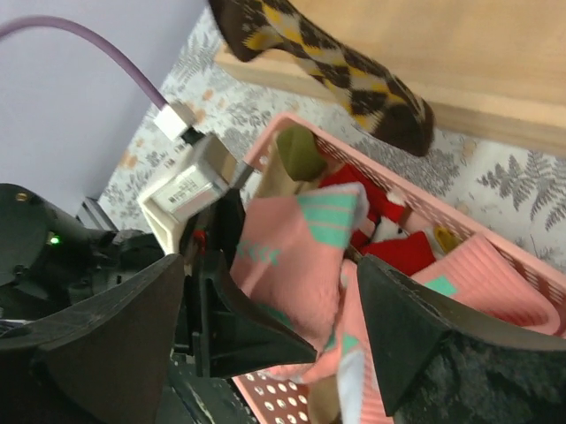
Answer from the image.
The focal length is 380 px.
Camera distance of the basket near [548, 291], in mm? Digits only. 221
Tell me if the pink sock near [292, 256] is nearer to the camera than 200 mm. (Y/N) N
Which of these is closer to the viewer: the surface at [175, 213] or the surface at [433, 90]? surface at [175, 213]
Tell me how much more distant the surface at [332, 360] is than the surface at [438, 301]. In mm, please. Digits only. 215
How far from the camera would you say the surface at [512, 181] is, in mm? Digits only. 312
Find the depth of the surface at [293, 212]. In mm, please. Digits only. 306
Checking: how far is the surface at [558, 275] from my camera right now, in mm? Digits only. 209
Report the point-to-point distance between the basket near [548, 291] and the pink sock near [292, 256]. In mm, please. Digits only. 164
